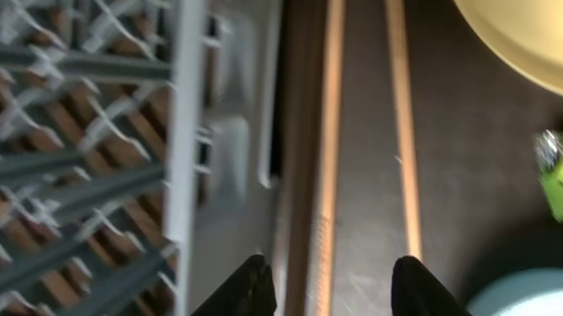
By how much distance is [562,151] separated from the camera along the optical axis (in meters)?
0.18

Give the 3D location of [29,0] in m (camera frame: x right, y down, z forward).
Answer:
(-0.132, -0.084, 0.226)

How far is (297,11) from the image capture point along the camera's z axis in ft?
0.67

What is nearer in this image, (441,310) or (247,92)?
(441,310)

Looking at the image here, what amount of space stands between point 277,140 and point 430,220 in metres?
0.09

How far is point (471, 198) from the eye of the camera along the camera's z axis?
0.667ft

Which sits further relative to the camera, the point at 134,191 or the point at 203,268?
the point at 134,191

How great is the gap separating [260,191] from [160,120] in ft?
0.28

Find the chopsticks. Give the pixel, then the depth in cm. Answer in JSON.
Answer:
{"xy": [326, 135], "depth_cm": 21.5}

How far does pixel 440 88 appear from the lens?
7.80 inches

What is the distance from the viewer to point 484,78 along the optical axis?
192mm

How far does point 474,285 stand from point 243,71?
162 mm

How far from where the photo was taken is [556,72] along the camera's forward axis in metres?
0.18

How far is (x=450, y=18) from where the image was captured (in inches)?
7.54

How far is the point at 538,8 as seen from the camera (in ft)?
0.58

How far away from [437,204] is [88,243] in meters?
0.20

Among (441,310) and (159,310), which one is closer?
(441,310)

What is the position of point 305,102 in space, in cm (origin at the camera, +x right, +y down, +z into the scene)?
(1.3, -2.9, 21.0)

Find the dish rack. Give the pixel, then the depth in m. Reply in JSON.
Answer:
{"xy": [47, 96], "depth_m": 0.245}

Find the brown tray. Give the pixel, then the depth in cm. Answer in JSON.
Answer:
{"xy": [476, 179], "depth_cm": 20.1}
